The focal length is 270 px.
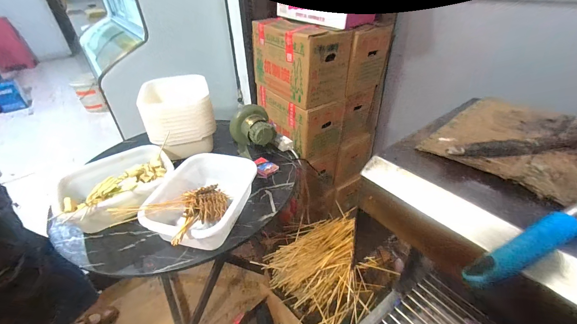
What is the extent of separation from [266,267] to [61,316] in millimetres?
736

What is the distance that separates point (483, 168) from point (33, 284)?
1178 millimetres

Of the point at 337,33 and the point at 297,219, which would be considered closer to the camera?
the point at 337,33

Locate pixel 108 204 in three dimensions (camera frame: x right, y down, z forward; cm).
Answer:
(-47.0, 11.1, 69.4)

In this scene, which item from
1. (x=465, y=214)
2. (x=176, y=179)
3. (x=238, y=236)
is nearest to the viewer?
(x=465, y=214)

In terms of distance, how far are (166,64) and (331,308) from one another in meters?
1.567

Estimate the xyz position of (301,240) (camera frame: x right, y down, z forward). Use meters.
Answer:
(0.055, 0.331, 1.125)

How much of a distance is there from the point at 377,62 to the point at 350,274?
91.6 centimetres

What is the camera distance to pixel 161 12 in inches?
55.76

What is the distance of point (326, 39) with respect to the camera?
3.108ft

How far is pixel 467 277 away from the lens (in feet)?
0.834

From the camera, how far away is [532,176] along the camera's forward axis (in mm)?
359

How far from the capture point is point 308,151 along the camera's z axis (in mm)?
1235

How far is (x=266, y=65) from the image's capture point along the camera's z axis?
118.5cm

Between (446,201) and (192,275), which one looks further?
(192,275)

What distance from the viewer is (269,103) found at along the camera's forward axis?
4.198 feet

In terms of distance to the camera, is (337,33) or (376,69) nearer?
(337,33)

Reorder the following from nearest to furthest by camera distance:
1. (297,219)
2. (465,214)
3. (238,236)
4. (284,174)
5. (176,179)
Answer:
1. (465,214)
2. (238,236)
3. (176,179)
4. (284,174)
5. (297,219)

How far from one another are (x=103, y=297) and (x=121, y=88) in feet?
3.566

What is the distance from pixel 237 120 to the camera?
0.946 meters

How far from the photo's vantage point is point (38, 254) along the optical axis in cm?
82.0

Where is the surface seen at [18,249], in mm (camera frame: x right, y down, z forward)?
(-789, 256, 779)

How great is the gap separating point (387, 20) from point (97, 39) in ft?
7.687
